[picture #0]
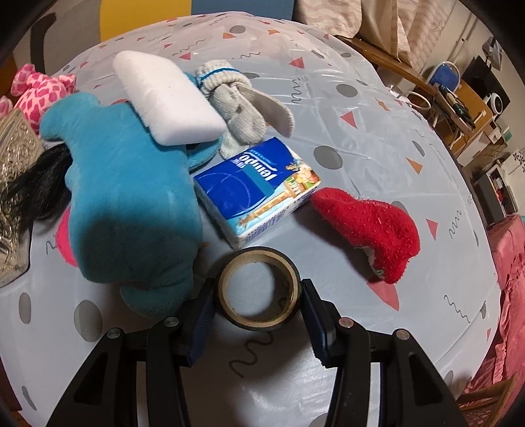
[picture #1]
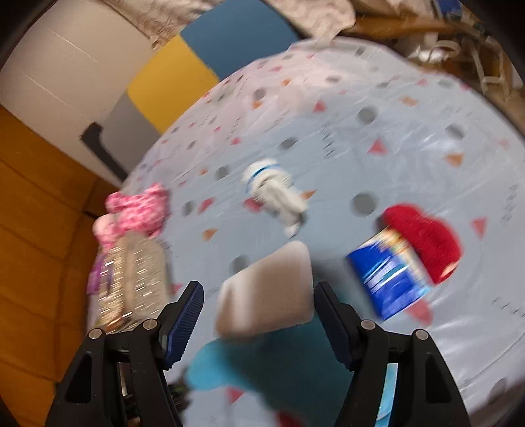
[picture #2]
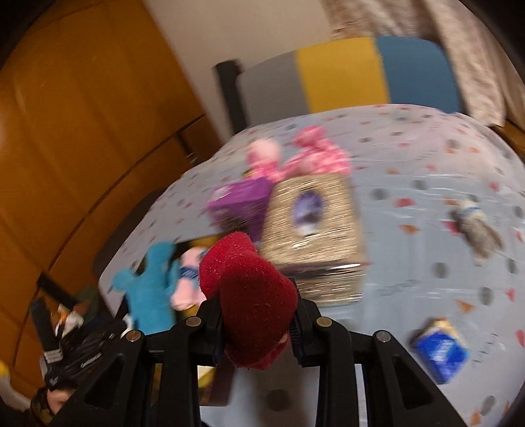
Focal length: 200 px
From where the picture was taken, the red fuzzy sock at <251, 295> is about 3 inches away.
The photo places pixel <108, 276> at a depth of 22 inches.
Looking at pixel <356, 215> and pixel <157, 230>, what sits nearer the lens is pixel <356, 215>.
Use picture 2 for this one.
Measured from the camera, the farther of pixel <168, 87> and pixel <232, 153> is pixel <168, 87>.
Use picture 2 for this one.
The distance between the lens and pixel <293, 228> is 9 inches.
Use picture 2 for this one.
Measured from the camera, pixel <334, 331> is 3 inches away.
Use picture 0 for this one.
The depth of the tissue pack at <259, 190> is 5 inches.
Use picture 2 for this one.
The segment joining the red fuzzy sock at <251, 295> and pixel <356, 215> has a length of 7 inches.
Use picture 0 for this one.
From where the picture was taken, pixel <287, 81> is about 9 inches away.
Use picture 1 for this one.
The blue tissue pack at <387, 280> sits 5 inches from the camera.
